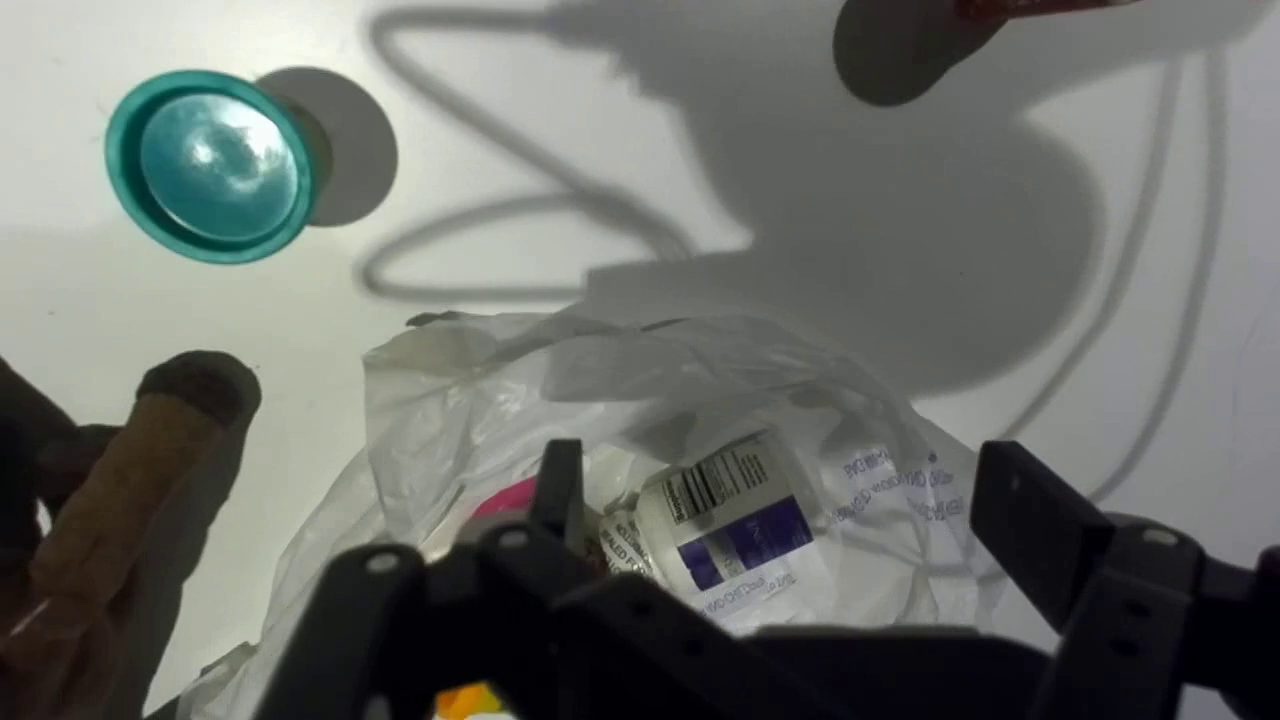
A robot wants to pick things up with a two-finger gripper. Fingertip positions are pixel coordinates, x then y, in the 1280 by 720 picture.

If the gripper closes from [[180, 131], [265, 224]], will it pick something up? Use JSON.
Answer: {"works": false, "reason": "too_narrow"}

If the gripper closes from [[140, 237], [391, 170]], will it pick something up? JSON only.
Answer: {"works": true}

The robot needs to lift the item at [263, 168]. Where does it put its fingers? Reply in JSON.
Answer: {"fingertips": [[180, 34], [306, 271]]}

